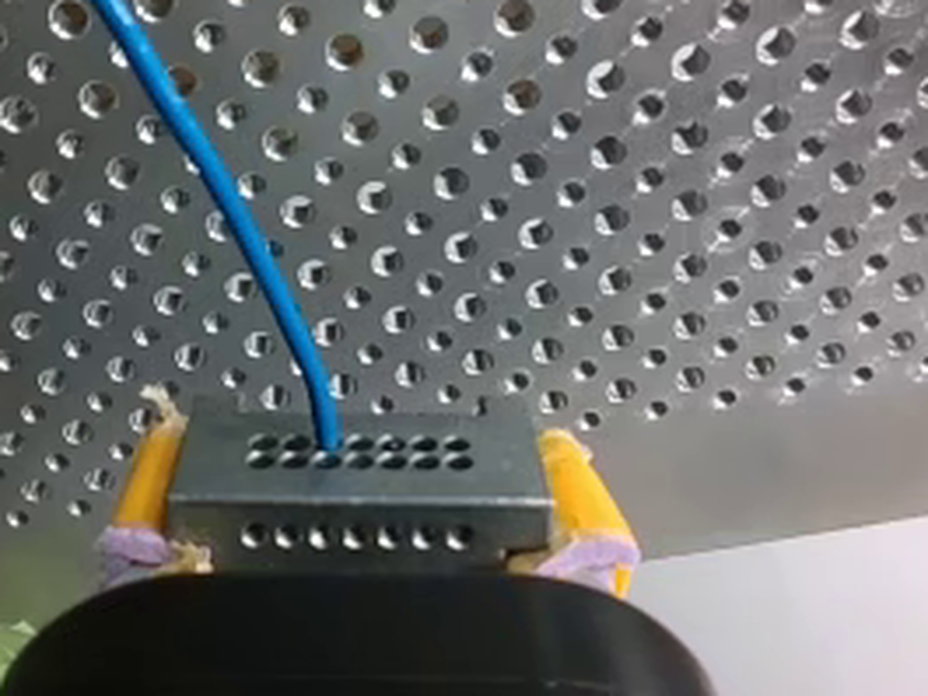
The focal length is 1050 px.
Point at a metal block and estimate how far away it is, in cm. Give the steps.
Position in the image: (428, 498)
Endpoints: (176, 484), (544, 484)
Apparent size = 544 - 176 = 368 px
True size ~ 3.9 cm
Distance = focal length * true size / apparent size = 1050 * 3.9 / 368 = 11.1 cm
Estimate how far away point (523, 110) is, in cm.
26.0
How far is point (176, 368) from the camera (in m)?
0.30
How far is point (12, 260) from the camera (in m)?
0.28
